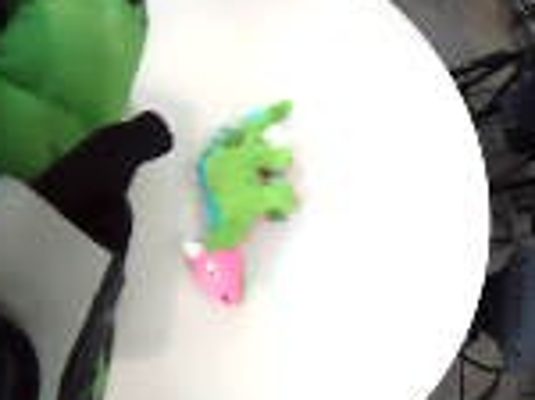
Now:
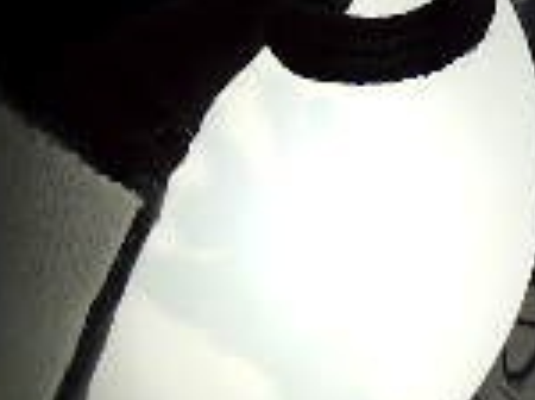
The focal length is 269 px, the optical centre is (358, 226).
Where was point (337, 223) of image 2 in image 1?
[343, 298]
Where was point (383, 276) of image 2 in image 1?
[364, 326]
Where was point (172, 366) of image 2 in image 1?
[261, 361]
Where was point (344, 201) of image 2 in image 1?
[347, 288]
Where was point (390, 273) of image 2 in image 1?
[368, 325]
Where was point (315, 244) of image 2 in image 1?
[332, 308]
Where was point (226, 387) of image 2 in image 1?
[283, 373]
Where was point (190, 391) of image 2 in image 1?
[266, 374]
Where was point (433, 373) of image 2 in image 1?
[389, 383]
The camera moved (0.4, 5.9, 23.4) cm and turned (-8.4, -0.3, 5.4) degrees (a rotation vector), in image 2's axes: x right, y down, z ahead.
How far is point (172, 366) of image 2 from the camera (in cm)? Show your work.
In image 1: (261, 361)
Lens distortion: too large to triangulate
Depth: about 14.6 cm
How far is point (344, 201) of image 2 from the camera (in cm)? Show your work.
In image 1: (347, 288)
Lens distortion: small
Corrected for the turn = (347, 288) rotated by (8.4, 0.3, -5.4) degrees = (353, 248)
Disparity in y = 248 - 201 = 47 px
Pixels from centre = 248 - 226 = 22 px
Depth = (focal length * move down - pixels from centre * move ahead) / disparity = (269 * 5.9 - 22 * 23.4) / 47 = (1587.1 - 514.8) / 47 = 1072.3 / 47 = 22.8 cm
